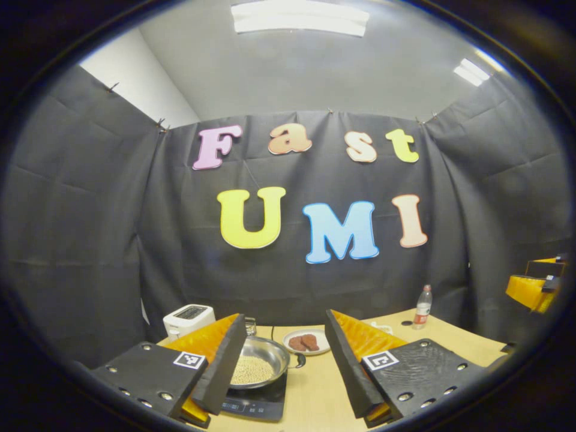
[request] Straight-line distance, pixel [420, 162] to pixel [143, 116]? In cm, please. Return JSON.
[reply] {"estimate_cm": 198.9}
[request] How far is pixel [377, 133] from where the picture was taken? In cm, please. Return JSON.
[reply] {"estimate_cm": 108.2}
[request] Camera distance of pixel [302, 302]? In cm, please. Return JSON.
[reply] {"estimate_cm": 86.7}
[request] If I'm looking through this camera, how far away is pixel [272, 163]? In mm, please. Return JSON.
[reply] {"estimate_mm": 1021}
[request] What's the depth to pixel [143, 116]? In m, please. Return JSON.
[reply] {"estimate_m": 0.909}
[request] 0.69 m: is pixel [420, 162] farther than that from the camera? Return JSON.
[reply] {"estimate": true}
